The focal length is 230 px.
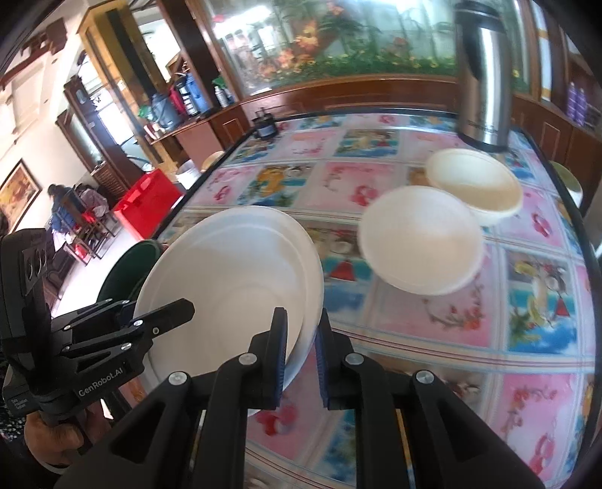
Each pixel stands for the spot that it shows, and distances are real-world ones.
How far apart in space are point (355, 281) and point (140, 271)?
33.7 centimetres

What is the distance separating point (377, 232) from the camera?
0.769 ft

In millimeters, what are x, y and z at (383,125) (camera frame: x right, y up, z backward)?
(194, 299, -449)

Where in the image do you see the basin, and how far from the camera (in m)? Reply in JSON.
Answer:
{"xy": [124, 271], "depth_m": 0.310}

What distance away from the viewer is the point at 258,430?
173mm

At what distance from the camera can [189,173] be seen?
177.5cm

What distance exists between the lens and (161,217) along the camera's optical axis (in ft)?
2.302

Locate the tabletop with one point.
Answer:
[527,376]

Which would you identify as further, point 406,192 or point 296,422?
point 406,192

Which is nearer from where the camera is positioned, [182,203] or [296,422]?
[296,422]

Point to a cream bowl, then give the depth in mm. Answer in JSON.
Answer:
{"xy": [476, 184], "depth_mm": 265}

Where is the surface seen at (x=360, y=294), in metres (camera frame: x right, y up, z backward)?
(0.064, -0.042, -0.236)

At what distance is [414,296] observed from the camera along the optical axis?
21.4 cm

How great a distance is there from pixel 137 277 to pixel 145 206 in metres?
0.438

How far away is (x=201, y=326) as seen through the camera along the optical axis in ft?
0.591

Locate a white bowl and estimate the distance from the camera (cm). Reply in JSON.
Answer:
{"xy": [421, 241], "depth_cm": 24.0}

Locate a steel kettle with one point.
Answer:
(484, 72)

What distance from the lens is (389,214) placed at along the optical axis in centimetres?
24.0

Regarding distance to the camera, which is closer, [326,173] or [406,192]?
[406,192]

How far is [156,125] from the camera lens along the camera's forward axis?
142.1 cm

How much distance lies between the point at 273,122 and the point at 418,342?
23.37 inches

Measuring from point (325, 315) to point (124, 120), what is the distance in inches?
105.23
